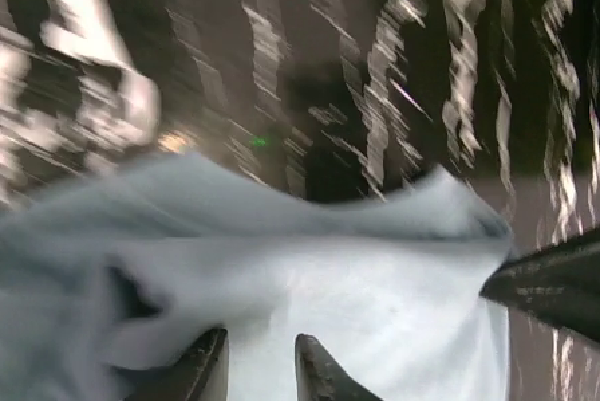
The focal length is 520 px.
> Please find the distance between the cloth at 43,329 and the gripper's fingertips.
Close to 60 mm.
